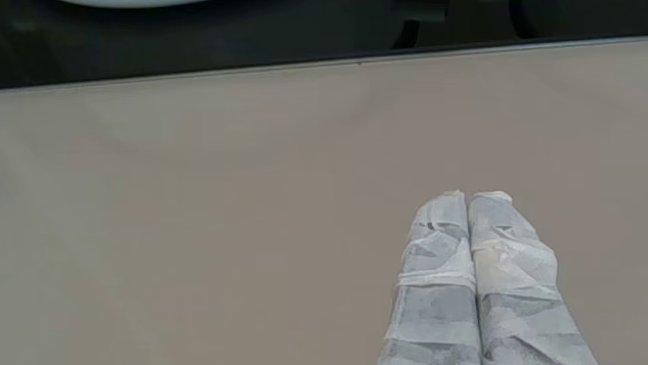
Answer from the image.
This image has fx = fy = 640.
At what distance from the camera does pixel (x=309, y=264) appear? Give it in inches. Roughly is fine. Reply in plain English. I'd say 10 inches.
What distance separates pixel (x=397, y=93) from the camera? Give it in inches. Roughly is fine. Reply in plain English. I'd say 13 inches.
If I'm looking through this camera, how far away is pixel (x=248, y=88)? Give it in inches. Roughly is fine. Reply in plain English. I'd estimate 14 inches.
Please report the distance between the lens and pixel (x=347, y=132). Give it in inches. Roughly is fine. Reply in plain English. The camera is 12 inches from pixel (x=347, y=132).
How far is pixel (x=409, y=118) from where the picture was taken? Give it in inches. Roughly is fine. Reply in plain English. 12 inches or so.
